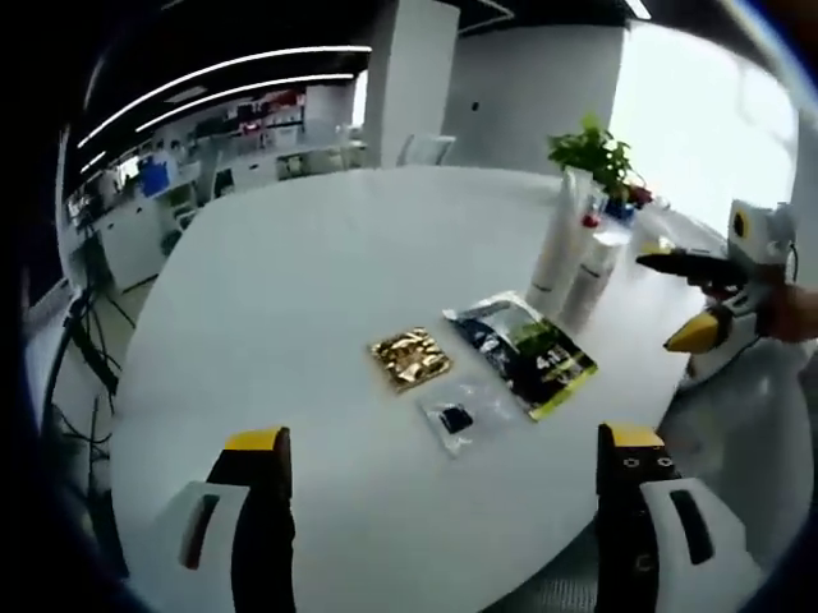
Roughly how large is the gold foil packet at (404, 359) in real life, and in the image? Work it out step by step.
Real size ≈ 6.2 cm
Opposite edges: (383, 370), (437, 345)
Size in the image = sqrt((437 - 383)^2 + (370 - 345)^2) = 60 px
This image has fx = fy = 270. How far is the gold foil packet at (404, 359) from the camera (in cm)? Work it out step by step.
Distance = focal length * real size / size in the image = 270 * 6.2 / 60 = 27.9 cm
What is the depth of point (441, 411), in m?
0.223
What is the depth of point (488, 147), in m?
2.688
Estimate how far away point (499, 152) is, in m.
2.631
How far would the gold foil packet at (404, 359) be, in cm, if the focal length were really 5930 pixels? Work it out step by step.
Distance = focal length * real size / size in the image = 5930 * 6.2 / 60 = 612.8 cm
